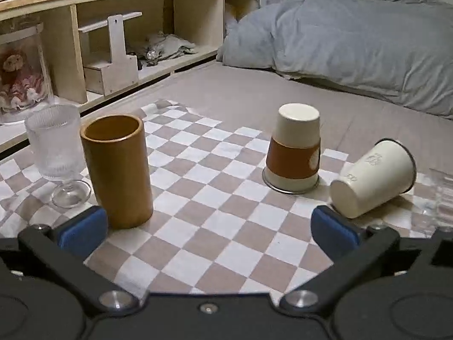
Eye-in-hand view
* **more remote of the brown sleeve and the brown wooden cup seen at (118, 169):** the brown sleeve
* **the brown wooden cup seen at (118, 169) breadth:** 2.7 in
* **3D distance between the brown sleeve seen at (293, 152) and the cream cup seen at (373, 177):** 4.3 in
